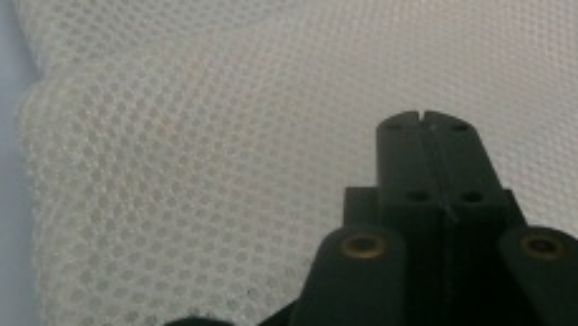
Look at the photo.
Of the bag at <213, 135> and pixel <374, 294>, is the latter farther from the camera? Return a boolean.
False
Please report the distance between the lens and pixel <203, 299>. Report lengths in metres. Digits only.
0.123
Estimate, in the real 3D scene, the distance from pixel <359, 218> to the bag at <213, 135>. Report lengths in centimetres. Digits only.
9.0
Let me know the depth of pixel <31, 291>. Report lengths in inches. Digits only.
6.0
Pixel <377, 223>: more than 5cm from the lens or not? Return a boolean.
True
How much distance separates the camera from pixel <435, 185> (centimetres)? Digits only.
8.3
